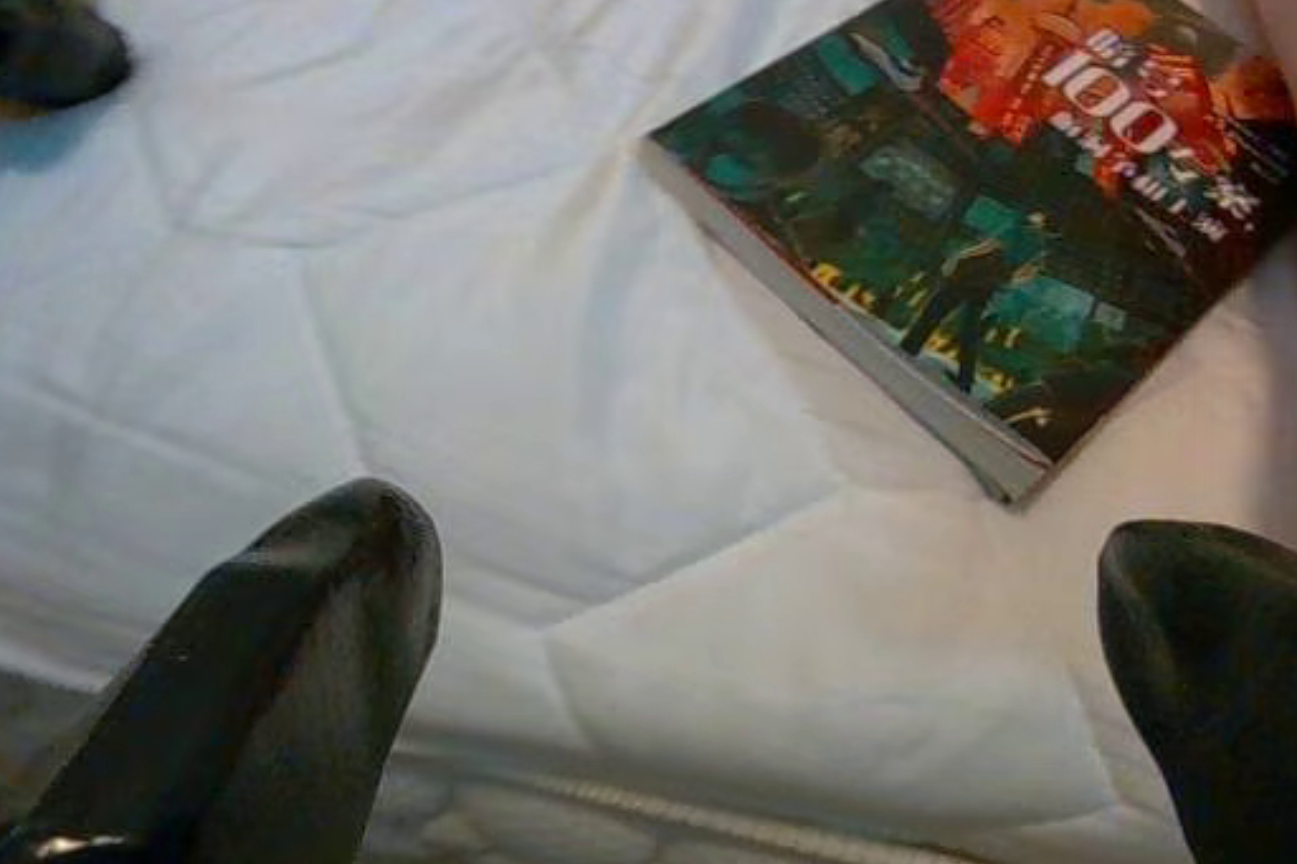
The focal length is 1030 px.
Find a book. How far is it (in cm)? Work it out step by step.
Position in the image: (986, 155)
Edges: (852, 17), (1182, 335)
Size in pixels = √((1182 − 852)² + (335 − 17)²) = 458 px
True size ≈ 13.8 cm
Depth = focal length × true size / size in pixels = 1030 × 13.8 / 458 = 31.0 cm
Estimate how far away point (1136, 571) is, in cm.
9.8
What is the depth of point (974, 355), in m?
0.261
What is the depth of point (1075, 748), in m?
0.252
